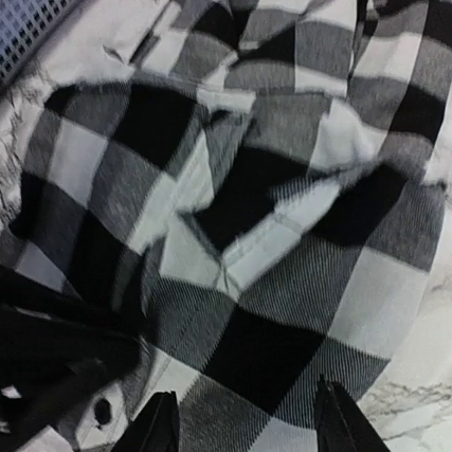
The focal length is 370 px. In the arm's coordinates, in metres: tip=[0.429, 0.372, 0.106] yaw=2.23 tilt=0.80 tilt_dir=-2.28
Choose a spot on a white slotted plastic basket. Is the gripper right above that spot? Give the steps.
White slotted plastic basket: at (21, 20)
Where the gripper would land: (259, 389)
Offset right in the picture: about -0.198 m
Offset up in the picture: about 0.275 m
Picture right, in the arm's axes = (cos(yaw), sin(yaw)) = (cos(2.23), sin(2.23)) = (-0.612, 0.790)
Picture up, in the arm's axes = (-sin(yaw), cos(yaw)) = (-0.790, -0.612)
Move = offset right * picture right + offset up * picture up = -0.198 * (-0.612, 0.790) + 0.275 * (-0.790, -0.612) = (-0.096, -0.325) m
Goal = tip + move = (0.429, 0.372) + (-0.096, -0.325) = (0.333, 0.047) m
Length of the move = sqrt((-0.096)^2 + (-0.325)^2) = 0.339 m
Lined up (within 0.02 m)? 0.339 >= 0.02, so no
